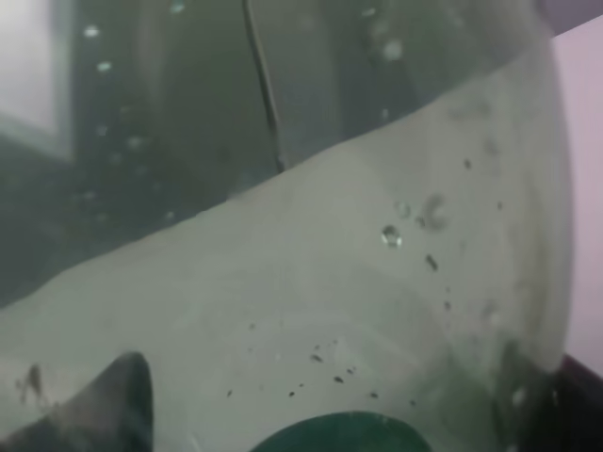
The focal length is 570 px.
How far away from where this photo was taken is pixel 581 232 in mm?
245

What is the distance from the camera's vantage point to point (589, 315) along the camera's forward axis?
0.21m

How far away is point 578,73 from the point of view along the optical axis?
0.33 m

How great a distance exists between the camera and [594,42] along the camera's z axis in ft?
1.14

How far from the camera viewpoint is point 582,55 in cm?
34.1
